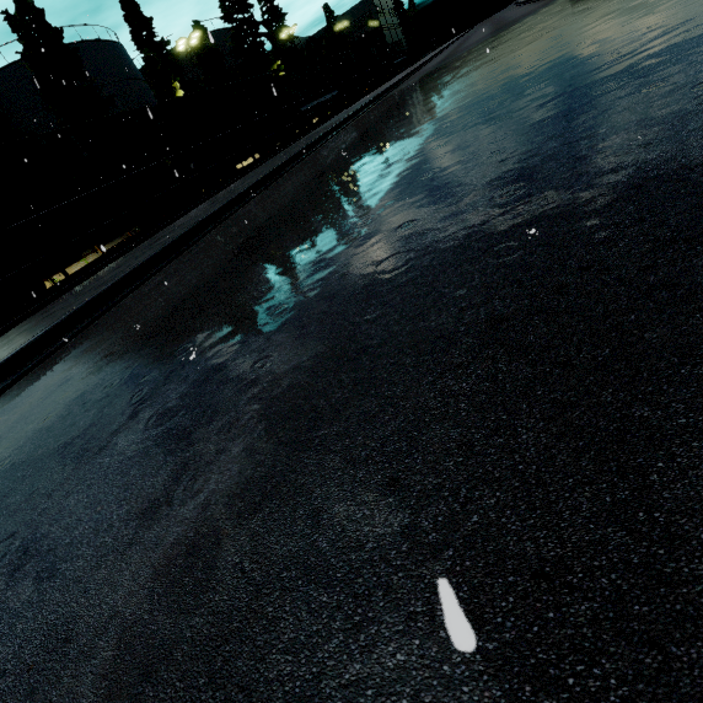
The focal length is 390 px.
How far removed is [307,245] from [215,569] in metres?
3.38

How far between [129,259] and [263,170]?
7.52 meters

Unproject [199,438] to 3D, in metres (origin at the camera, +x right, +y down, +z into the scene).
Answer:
(-0.76, 0.44, 2.00)

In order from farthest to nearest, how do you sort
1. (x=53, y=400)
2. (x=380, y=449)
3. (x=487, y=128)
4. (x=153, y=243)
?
(x=153, y=243), (x=487, y=128), (x=53, y=400), (x=380, y=449)

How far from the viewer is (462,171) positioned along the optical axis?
3.62 metres

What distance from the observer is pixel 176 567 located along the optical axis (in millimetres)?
1360

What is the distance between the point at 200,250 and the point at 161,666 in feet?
25.0

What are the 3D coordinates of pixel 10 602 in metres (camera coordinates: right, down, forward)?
(-1.42, 1.05, 1.64)

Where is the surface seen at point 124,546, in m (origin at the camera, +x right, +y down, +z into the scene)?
(-0.91, 0.79, 1.59)

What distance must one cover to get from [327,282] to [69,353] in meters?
4.55

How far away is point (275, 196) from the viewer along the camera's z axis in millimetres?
9155

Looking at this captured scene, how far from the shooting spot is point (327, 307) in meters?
2.57

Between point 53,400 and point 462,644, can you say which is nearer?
point 462,644

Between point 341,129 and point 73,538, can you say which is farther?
point 341,129

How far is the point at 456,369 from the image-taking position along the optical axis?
1496 millimetres

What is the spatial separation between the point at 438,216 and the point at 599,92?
2.18m

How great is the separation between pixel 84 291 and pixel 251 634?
10.3 meters

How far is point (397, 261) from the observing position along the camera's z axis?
2.64m

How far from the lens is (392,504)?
3.77 ft

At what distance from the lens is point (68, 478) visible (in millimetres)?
2341

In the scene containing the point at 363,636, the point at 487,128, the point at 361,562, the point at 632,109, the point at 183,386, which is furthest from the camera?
the point at 487,128

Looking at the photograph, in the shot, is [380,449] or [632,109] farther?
[632,109]

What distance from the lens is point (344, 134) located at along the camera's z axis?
14.7 meters
